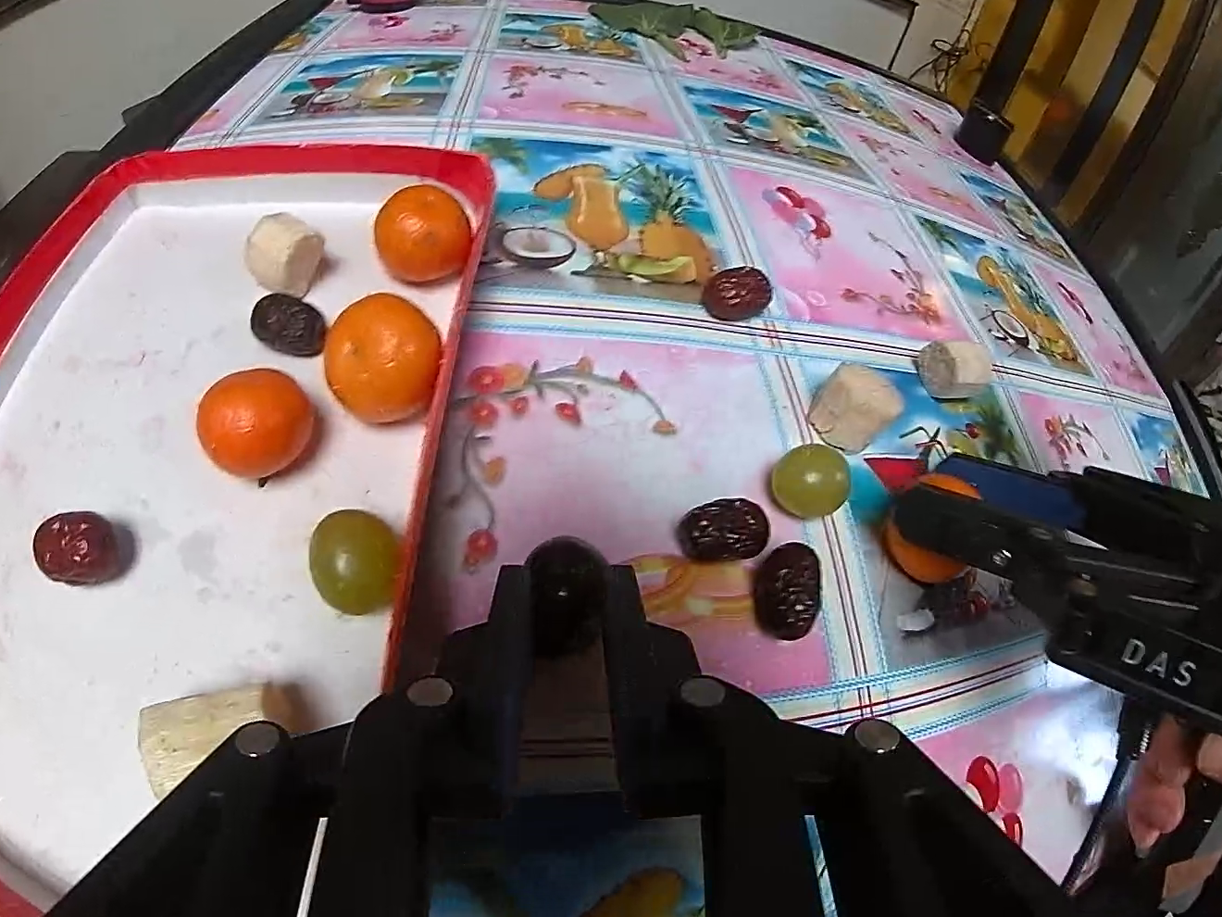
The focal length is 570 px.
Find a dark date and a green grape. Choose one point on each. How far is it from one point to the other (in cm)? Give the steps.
Dark date: pixel (729, 528), depth ≈ 15.2 cm
Green grape: pixel (806, 482), depth ≈ 16.0 cm
Offset in the image plane ≈ 2.9 cm
Depth offset = 16.0 - 15.2 = 0.8 cm
Distance = sqrt(offset in the image plane^2 + depth offset^2) = sqrt(2.9^2 + 0.8^2) = 3.0 cm
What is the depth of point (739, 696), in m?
0.078
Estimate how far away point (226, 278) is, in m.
0.194
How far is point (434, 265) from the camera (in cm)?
19.1
